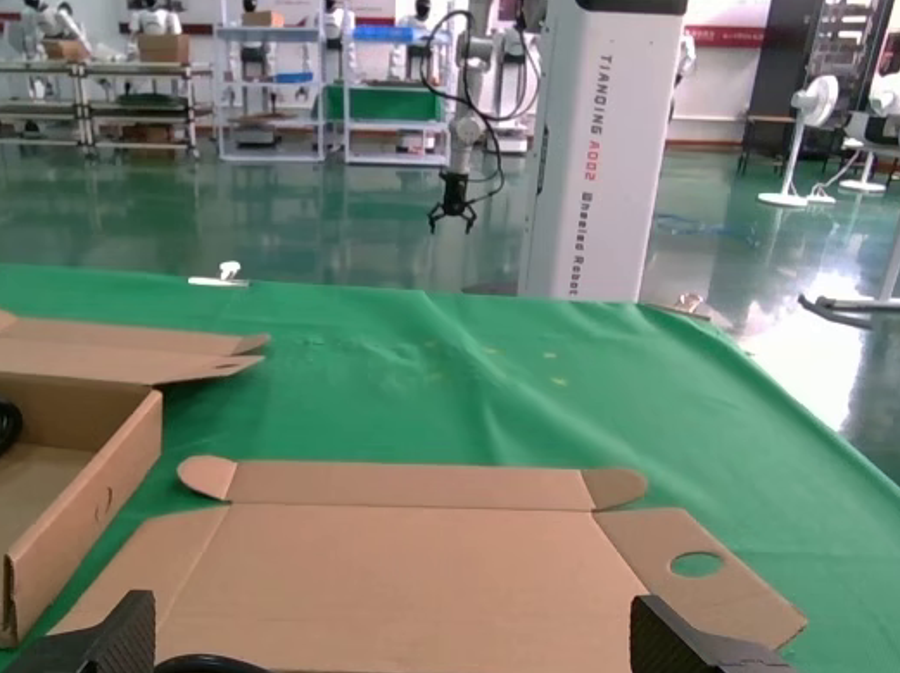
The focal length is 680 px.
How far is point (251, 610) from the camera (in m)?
0.31
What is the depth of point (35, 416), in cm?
47.3
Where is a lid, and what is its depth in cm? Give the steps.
Pixel: (403, 584)
Edge pixels: (91, 585), (791, 605)
Span in the image = √((791 - 91)² + (605 - 585)²) = 700 px
Physical span ≈ 34.6 cm
Depth = focal length × physical span / span in the image = 680 × 34.6 / 700 = 33.6 cm
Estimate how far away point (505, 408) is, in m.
0.54
